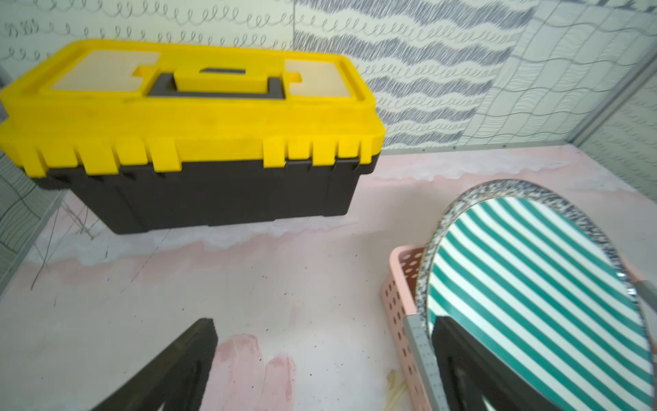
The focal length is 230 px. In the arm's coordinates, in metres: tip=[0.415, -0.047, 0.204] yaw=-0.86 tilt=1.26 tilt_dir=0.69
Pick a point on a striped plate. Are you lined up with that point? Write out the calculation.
Striped plate: pixel (526, 284)
Spot straight below the gripper: (310, 399)
Error right in the picture ≈ 0.230 m
Error up in the picture ≈ 0.086 m
Picture right, in the arm's axes = (cos(yaw), sin(yaw)) = (cos(-0.86), sin(-0.86)) = (0.652, -0.758)
Picture up, in the arm's axes = (-sin(yaw), cos(yaw)) = (0.758, 0.652)
Move = error right * picture right + error up * picture up = 0.230 * (0.652, -0.758) + 0.086 * (0.758, 0.652) = (0.215, -0.118) m
Goal = tip + move = (0.415, -0.047) + (0.215, -0.118) = (0.630, -0.165) m
Length of the move = sqrt(0.215^2 + (-0.118)^2) = 0.245 m
Lined up (within 0.02 m)? 0.245 >= 0.02, so no
